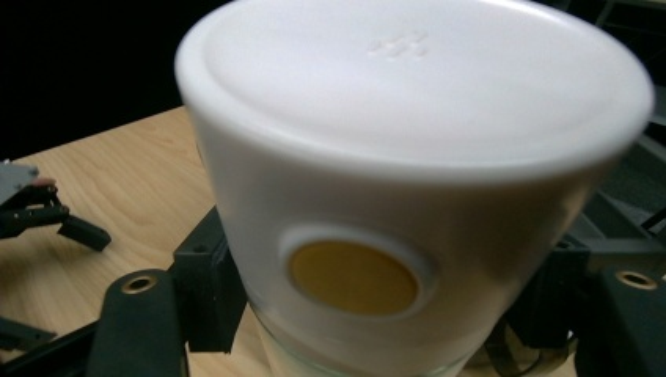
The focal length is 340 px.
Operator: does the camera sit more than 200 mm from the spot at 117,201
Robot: yes
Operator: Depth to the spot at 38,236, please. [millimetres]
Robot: 293 mm
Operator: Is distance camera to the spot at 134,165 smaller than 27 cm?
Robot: no
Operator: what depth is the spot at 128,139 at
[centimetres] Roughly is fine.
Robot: 42 cm
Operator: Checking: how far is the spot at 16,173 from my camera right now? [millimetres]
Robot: 205 mm
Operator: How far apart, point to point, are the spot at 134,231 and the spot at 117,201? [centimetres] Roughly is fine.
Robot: 5 cm
